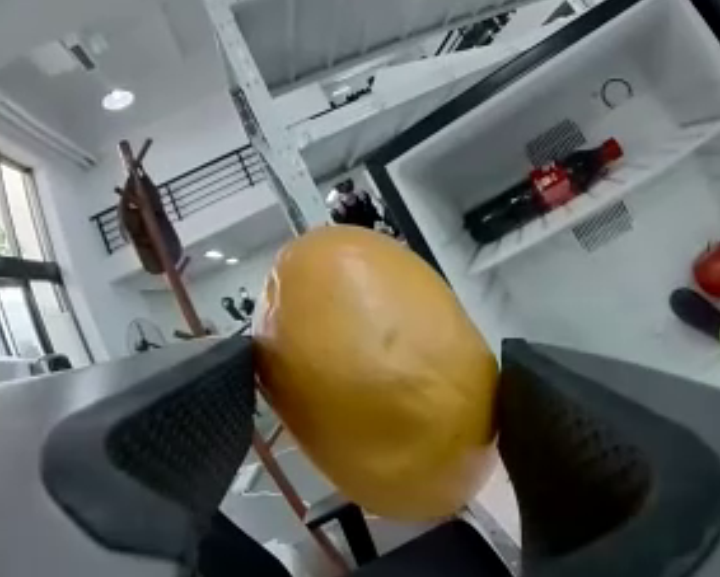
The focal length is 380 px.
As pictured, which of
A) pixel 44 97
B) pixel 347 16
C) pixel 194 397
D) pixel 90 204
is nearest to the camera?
pixel 194 397

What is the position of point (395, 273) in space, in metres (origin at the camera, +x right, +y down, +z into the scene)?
(0.009, -0.004, 0.095)

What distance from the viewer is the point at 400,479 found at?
9.4 cm

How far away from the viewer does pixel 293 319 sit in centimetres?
9.3

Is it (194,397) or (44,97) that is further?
(44,97)

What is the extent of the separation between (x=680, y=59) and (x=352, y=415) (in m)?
0.500

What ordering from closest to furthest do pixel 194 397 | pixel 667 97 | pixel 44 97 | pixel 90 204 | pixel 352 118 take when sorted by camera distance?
pixel 194 397 < pixel 667 97 < pixel 352 118 < pixel 44 97 < pixel 90 204

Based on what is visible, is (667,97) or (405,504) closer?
(405,504)

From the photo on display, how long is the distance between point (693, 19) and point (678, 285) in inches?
15.72

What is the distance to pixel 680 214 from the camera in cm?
46.5

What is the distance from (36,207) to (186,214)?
2.439 m

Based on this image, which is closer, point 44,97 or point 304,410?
point 304,410

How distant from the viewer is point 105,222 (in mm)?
6078

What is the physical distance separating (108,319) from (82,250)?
116.7 cm

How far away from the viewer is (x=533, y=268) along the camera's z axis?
0.584 m

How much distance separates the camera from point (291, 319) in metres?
0.093

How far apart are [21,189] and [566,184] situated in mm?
7039

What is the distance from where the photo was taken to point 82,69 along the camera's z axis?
12.876 ft

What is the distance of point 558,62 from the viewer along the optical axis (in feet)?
1.006

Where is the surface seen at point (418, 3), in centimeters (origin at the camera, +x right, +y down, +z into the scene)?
(21.8, -103.3, 113.8)

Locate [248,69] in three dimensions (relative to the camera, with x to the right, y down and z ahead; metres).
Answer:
(-0.257, -0.465, 0.732)

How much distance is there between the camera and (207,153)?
19.801ft

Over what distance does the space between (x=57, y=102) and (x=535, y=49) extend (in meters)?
6.430
